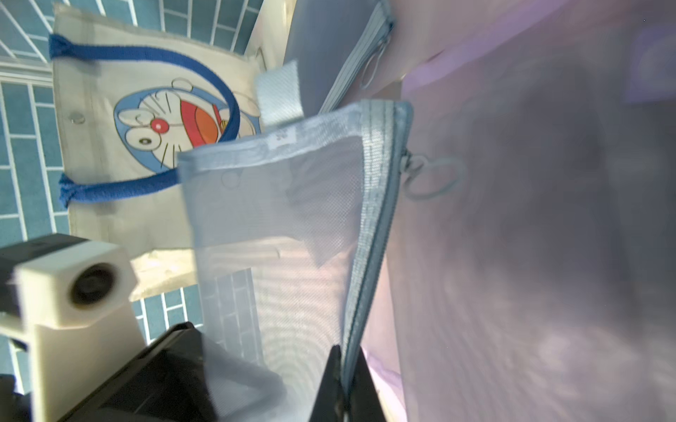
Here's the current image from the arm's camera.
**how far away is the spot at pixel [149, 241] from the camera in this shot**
It's about 25.9 cm away.

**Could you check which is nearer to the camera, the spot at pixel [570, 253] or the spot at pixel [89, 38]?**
The spot at pixel [570, 253] is nearer the lens.

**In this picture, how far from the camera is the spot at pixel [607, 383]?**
8.1 cm.

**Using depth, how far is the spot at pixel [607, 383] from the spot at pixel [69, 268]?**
Straight line: 19.5 cm.

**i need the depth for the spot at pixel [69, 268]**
About 8.8 cm.

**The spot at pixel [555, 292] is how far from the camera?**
About 8.7 cm from the camera.

